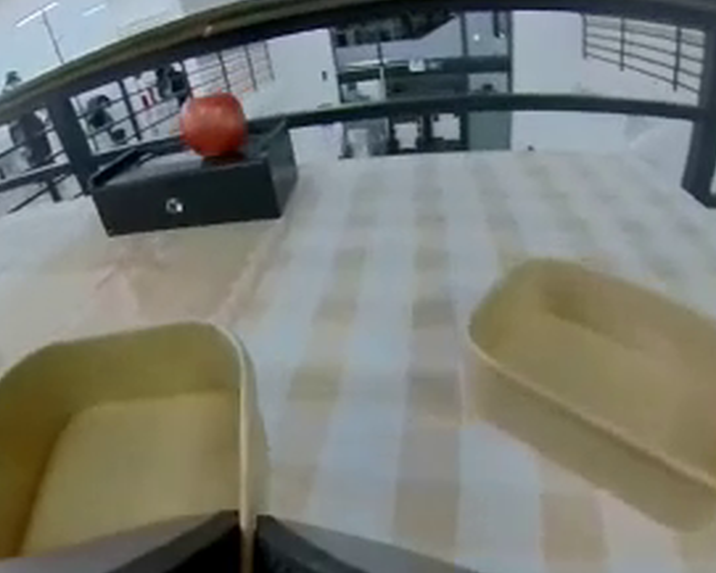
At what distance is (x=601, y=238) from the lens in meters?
0.377

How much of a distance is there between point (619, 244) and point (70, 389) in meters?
0.446

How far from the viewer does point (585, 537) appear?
161mm

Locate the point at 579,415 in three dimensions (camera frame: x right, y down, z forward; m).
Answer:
(0.099, 0.054, 0.167)

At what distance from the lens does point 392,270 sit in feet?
1.133

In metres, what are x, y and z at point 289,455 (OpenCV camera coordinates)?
(-0.034, 0.091, 0.201)

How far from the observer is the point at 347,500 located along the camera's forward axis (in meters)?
0.180

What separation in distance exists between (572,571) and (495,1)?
31.07 inches

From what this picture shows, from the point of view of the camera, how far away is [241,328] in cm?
29.1

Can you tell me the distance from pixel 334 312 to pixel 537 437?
0.534ft

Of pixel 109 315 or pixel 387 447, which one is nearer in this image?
pixel 387 447

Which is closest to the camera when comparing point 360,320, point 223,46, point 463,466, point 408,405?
point 463,466

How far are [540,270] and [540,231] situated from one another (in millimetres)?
147

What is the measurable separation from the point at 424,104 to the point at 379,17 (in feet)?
0.603

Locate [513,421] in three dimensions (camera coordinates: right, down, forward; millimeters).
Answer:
(83, 68, 204)

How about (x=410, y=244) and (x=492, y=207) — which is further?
(x=492, y=207)

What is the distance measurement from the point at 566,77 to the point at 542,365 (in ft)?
23.638

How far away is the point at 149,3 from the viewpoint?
4087 millimetres

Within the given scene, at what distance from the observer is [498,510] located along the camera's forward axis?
175 millimetres

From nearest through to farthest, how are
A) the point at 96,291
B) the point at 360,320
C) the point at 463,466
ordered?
the point at 463,466 → the point at 360,320 → the point at 96,291

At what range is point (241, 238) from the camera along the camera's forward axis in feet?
1.354

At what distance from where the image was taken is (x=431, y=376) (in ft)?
0.811

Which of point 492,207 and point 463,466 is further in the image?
point 492,207
